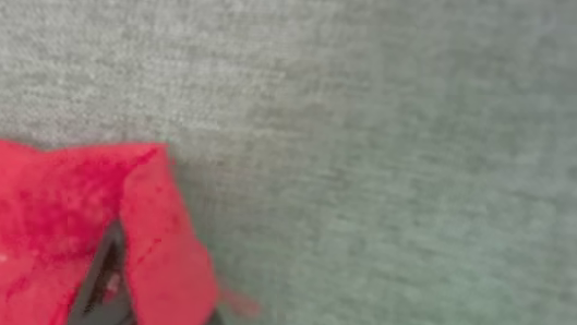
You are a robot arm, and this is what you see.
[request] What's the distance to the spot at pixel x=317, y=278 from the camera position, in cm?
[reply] 9.2 cm
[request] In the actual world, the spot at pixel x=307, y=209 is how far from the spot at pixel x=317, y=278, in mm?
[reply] 12 mm
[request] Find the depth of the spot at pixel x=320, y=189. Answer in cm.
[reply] 9.1 cm
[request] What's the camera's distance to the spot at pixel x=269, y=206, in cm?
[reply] 9.1 cm
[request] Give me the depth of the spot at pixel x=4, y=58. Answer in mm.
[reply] 88 mm
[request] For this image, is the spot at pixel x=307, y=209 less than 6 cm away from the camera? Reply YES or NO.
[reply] NO
